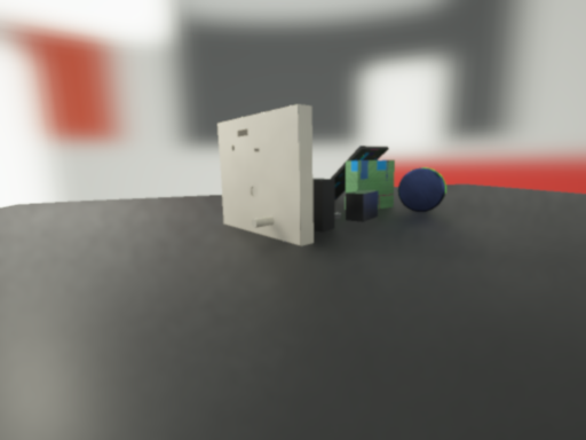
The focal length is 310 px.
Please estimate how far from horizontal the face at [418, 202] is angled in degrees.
90°
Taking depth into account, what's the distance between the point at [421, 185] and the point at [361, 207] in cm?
15.7 centimeters
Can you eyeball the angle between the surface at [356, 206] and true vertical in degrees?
0°
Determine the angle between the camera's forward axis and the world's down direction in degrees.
80°
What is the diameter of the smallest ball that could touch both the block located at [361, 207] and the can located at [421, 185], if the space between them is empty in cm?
7.8 centimeters
